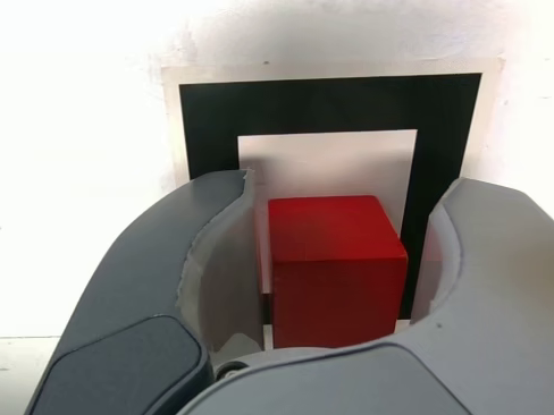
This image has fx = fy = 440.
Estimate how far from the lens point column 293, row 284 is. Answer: approx. 132 millimeters
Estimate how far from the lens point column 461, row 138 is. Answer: approx. 158 millimeters
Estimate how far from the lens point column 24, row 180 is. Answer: approx. 155 millimeters
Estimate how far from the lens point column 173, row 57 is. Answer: approx. 138 millimeters
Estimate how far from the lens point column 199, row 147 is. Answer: approx. 153 millimeters
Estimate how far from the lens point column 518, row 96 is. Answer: approx. 152 millimeters
